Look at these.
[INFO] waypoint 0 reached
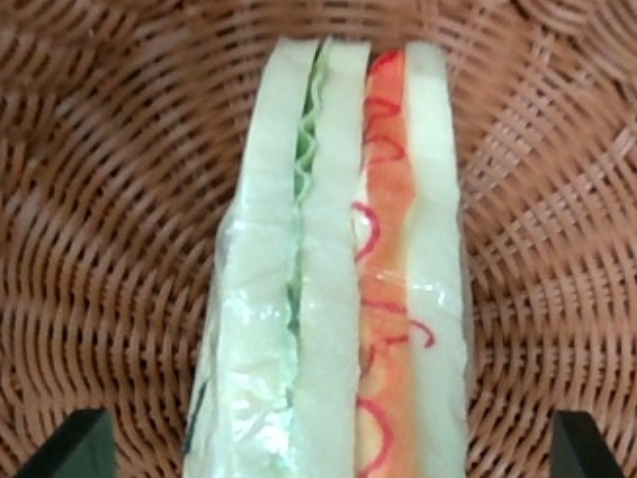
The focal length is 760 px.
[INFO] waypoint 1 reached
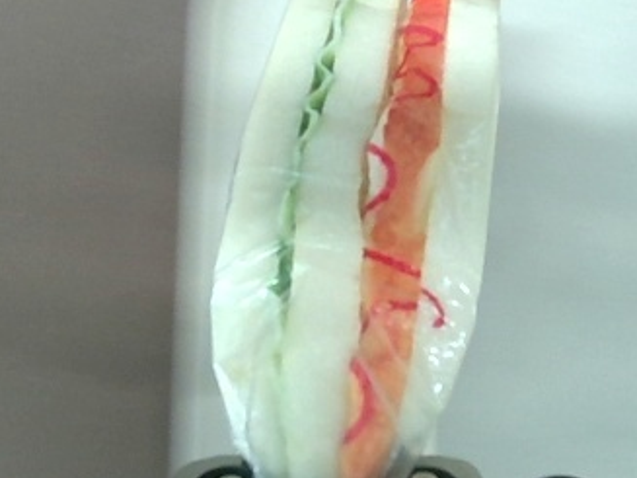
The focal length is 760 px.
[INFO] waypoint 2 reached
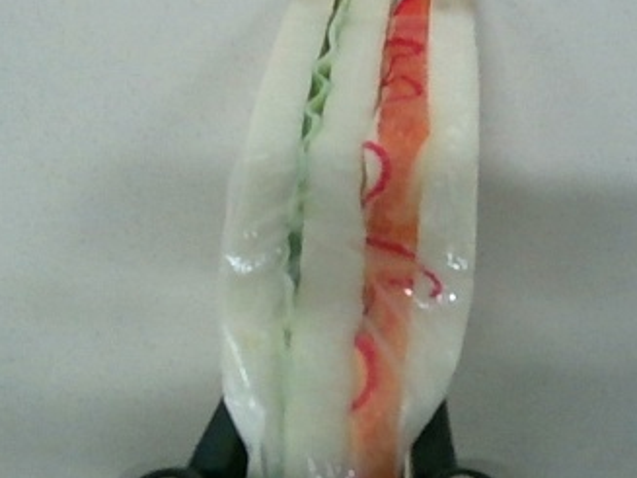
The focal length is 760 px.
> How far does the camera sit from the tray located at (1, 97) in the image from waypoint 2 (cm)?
20.7 cm
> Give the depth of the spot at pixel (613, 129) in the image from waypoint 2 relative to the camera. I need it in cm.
20.1 cm
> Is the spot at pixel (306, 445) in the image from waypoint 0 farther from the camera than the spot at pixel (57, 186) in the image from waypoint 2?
No
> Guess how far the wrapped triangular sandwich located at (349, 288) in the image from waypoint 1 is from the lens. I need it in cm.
12.7 cm
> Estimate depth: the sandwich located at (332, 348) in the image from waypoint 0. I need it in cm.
15.0 cm
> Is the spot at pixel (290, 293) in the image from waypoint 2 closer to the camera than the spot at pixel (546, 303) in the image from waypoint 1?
Yes
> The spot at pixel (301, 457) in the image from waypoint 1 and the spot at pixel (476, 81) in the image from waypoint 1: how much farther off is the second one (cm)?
2.2 cm
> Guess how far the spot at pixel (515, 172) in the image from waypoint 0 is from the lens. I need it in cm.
21.8 cm
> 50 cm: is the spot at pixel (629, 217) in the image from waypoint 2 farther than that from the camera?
No
